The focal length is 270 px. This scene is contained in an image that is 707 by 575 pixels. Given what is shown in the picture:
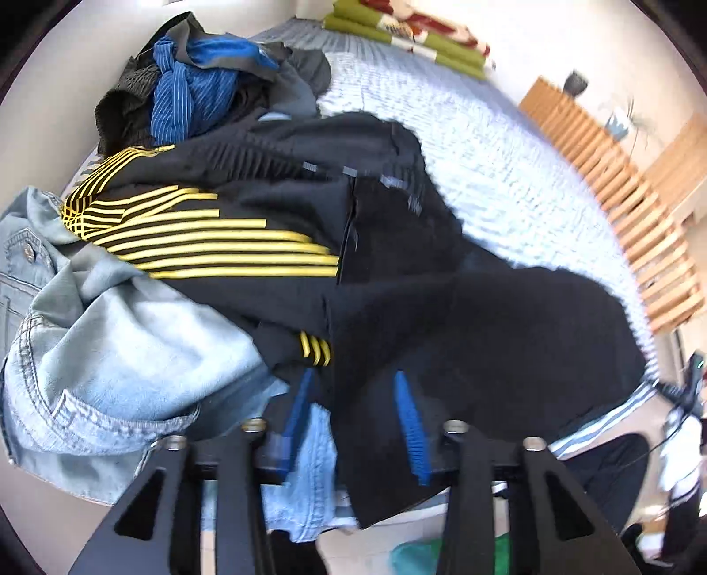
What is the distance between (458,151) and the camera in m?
0.41

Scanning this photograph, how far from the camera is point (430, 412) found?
0.245 ft

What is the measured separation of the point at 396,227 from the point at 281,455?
0.18m

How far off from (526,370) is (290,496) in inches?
8.14

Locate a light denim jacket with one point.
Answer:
[110, 354]

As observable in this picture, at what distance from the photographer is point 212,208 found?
0.17m

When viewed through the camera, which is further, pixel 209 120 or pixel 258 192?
pixel 209 120

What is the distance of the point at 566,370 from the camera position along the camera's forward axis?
0.20 meters

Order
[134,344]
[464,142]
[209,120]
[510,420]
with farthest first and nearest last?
[464,142]
[209,120]
[510,420]
[134,344]

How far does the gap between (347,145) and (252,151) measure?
0.297 ft

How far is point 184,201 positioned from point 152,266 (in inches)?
2.16

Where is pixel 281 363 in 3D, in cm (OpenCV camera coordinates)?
(-4.1, 3.7, 14.8)

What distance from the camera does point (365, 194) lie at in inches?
7.12

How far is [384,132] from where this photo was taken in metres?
0.25

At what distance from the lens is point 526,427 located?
17.1cm

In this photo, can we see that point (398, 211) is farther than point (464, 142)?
No

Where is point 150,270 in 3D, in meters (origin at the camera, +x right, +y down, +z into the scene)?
(-0.133, -0.018, 0.140)

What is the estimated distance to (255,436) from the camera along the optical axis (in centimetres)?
6.0
